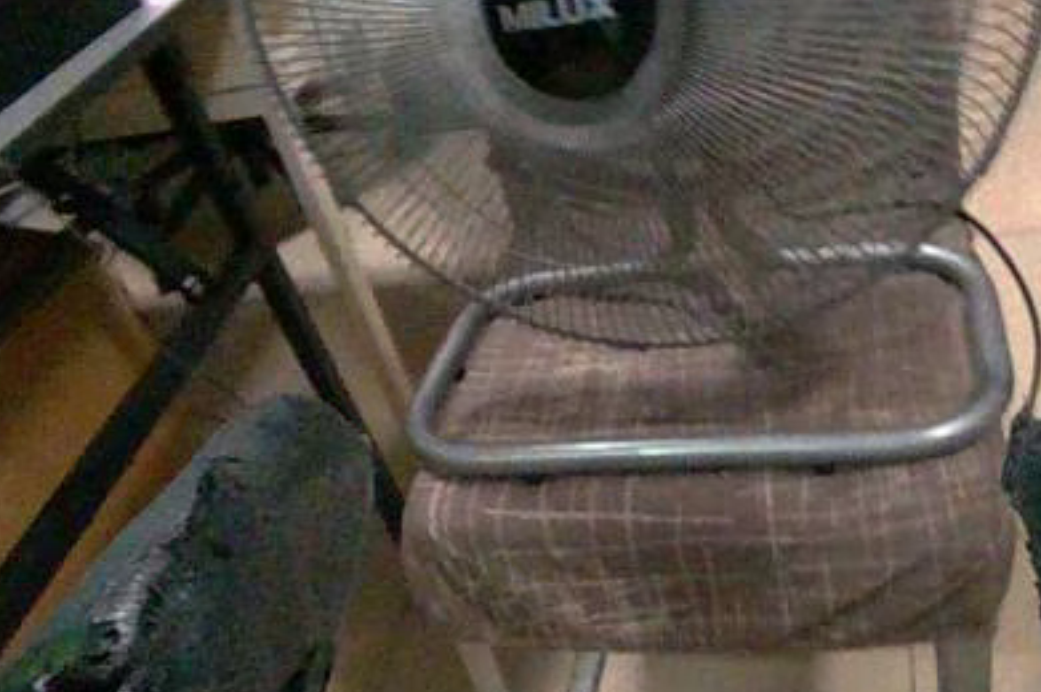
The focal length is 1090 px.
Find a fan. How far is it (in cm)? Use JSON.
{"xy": [650, 22], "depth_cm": 49.0}
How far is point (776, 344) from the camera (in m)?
0.677
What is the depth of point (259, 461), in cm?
8.4
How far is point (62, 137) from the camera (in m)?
0.635
